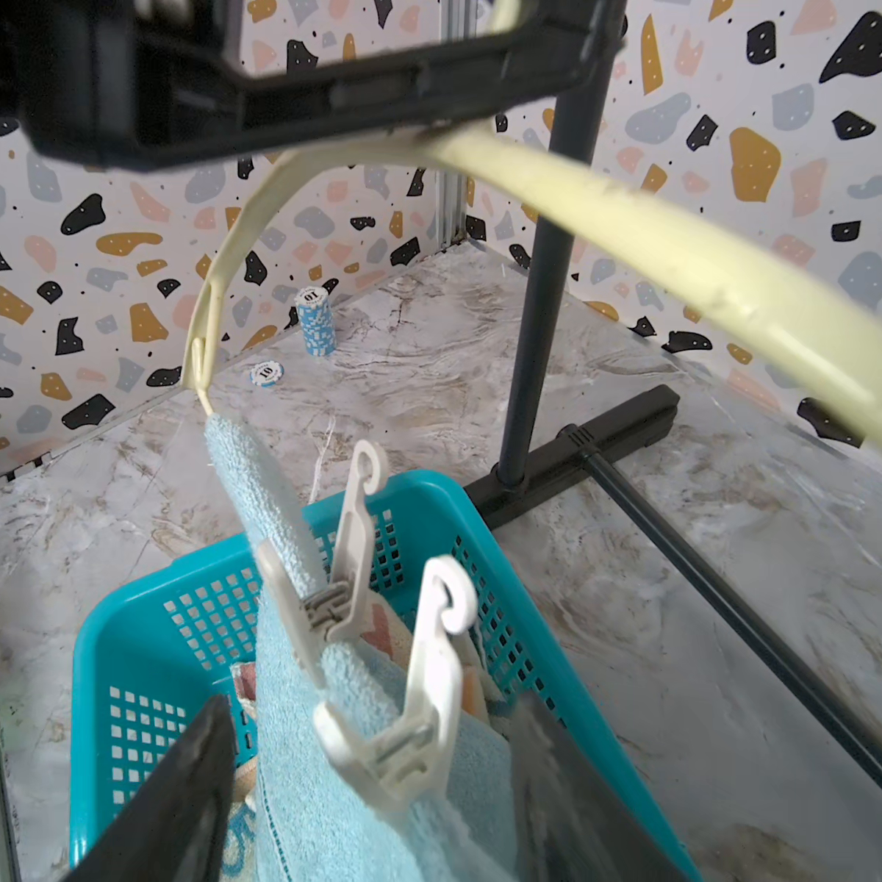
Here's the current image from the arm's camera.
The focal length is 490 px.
Q1. How far does the hand need to go straight ahead to be even with the teal basket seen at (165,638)?
A1. Approximately 0.181 meters.

Q2. Say whether the arm needs to shift left or right to align with the teal basket.
A2. Left.

